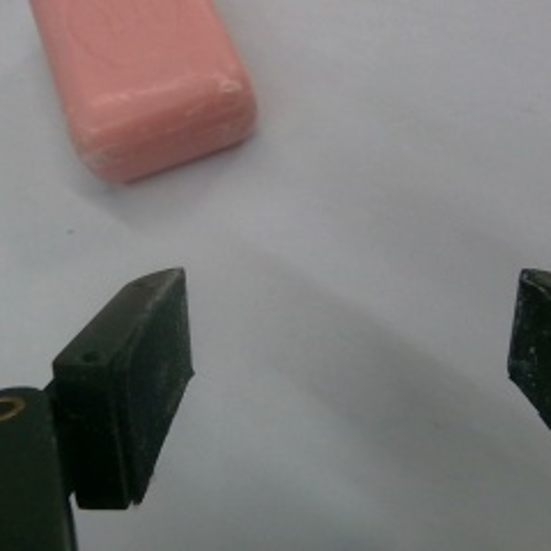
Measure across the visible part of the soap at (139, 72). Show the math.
True span ≈ 4.9 cm
Edge pixels: (61, 97), (232, 44)
Apparent span = √((232 - 61)² + (97 - 44)²) = 179 px
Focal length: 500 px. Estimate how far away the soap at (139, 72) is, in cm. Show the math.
Distance from the camera = focal length · true span / apparent span = 500 · 4.9 / 179 = 13.7 cm
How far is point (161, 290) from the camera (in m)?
0.087
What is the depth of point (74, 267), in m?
0.145
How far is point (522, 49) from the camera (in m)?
0.169
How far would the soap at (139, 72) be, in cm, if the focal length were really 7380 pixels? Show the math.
Distance from the camera = focal length · true span / apparent span = 7380 · 4.9 / 179 = 202.0 cm
